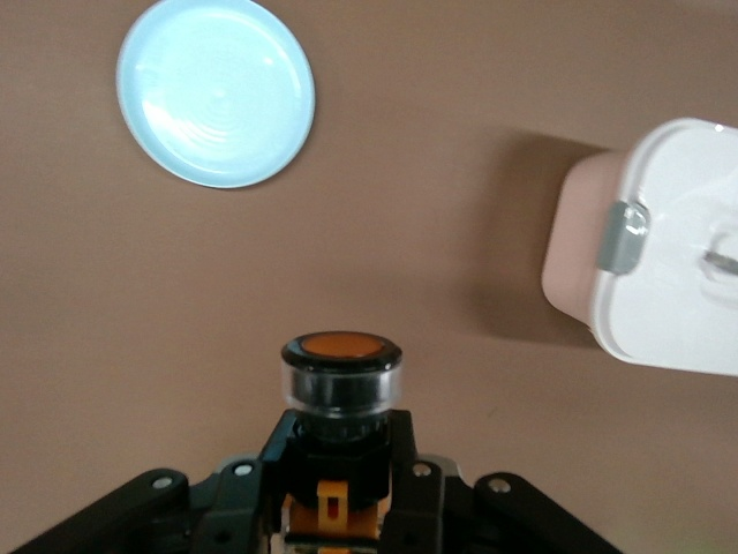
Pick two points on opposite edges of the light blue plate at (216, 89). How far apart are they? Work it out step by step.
True span ~ 18.8 cm
Opposite edges: (118, 94), (314, 94)
Span in the image = 314 - 118 = 196 px
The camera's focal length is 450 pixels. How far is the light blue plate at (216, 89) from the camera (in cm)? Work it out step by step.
Distance = focal length * true span / span in the image = 450 * 18.8 / 196 = 43.2 cm
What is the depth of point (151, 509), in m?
0.10
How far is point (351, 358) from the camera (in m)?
0.13
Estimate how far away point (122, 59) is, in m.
0.42
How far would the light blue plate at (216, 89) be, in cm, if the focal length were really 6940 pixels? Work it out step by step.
Distance = focal length * true span / span in the image = 6940 * 18.8 / 196 = 665.7 cm
